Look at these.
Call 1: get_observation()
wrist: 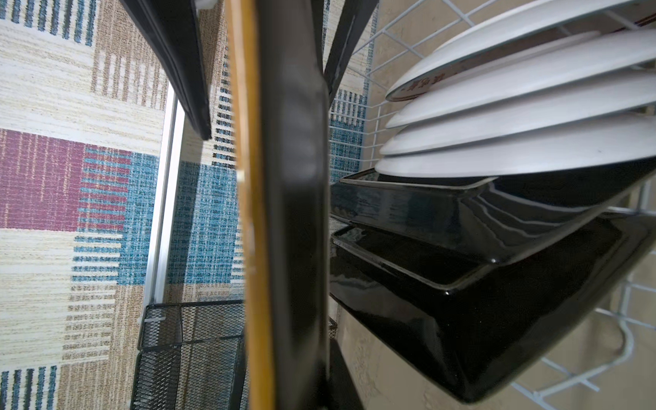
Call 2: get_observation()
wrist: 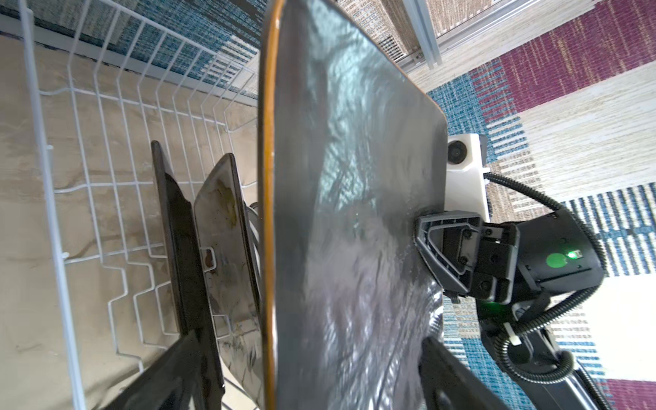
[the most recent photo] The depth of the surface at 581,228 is 26.2cm.
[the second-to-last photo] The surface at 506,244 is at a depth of 11.5cm.
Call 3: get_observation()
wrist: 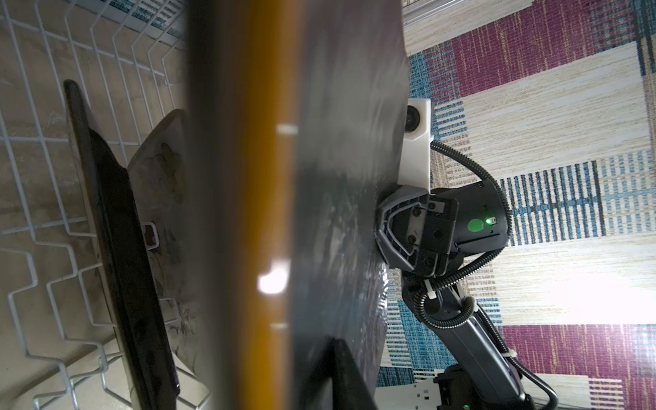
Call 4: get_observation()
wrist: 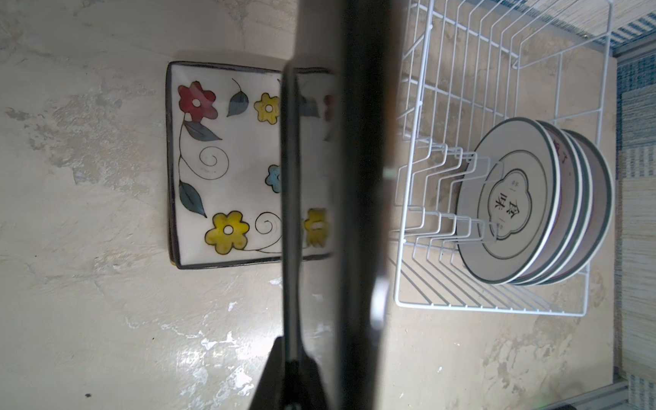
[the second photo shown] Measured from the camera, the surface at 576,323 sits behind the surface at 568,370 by 32.1cm.
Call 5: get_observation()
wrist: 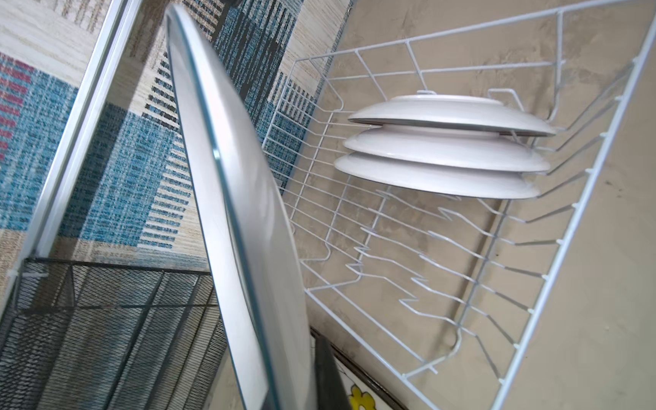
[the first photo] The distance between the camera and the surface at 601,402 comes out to 23.2cm.
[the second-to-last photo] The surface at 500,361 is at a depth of 49.6cm.
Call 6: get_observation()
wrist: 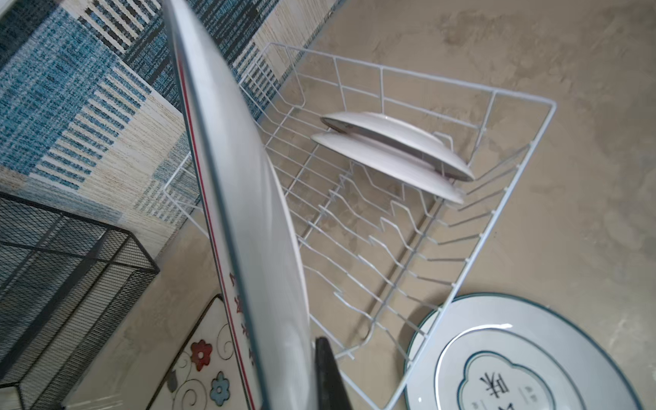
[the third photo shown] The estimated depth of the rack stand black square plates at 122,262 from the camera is 11.9cm.
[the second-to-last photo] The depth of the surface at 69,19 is 32.8cm.
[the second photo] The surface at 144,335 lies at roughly 30.1cm from the camera.
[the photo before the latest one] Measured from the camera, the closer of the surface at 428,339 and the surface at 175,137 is the surface at 428,339.
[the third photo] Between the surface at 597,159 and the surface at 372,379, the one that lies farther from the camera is the surface at 597,159.
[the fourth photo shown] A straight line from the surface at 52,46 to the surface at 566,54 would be 87.0cm long.
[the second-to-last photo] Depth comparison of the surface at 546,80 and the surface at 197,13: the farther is the surface at 197,13.
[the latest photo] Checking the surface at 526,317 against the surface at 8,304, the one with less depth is the surface at 526,317.
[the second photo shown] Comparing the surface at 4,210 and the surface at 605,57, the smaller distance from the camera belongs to the surface at 4,210.
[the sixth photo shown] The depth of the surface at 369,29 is 57.4cm.
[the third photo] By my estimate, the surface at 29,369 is 21.4cm from the camera.
